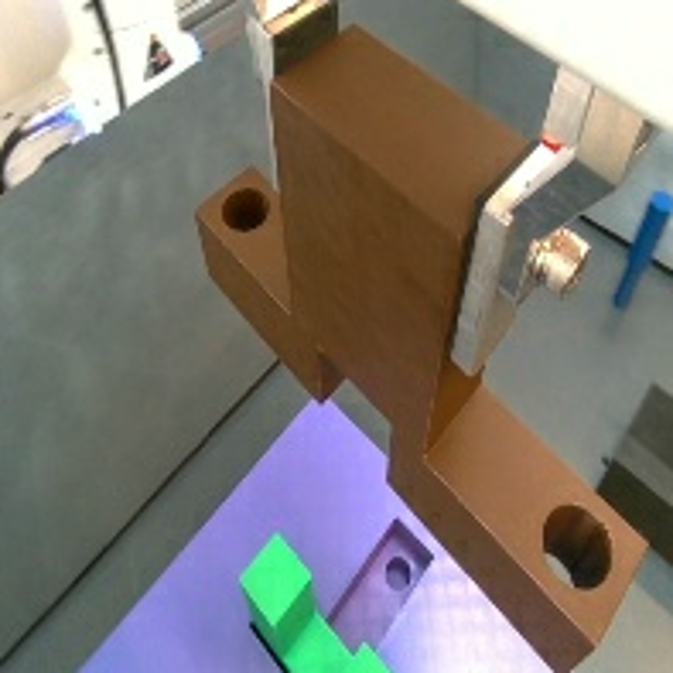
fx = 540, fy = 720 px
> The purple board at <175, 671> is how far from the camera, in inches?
Looks like 13.0in.
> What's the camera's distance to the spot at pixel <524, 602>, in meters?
Estimated at 0.167m.
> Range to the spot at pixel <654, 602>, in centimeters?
The spot at pixel <654, 602> sits about 39.0cm away.
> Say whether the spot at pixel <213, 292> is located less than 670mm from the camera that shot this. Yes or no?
yes
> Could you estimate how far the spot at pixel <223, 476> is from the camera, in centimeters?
Estimated at 45.6cm.
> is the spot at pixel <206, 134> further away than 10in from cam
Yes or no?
yes
